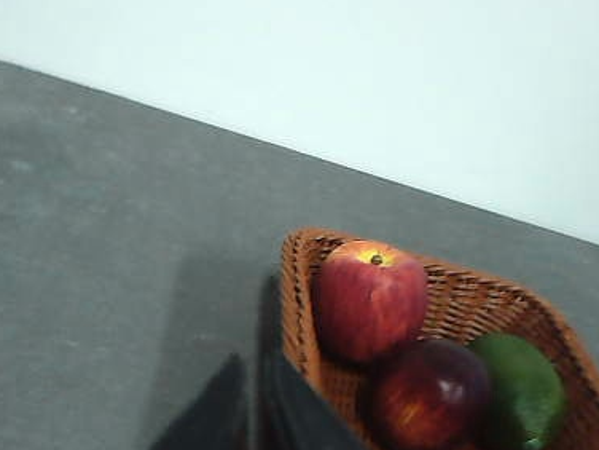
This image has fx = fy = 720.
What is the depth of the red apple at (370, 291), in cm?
43.7
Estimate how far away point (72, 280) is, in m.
0.454
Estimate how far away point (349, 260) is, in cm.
43.1
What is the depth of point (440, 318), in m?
0.494
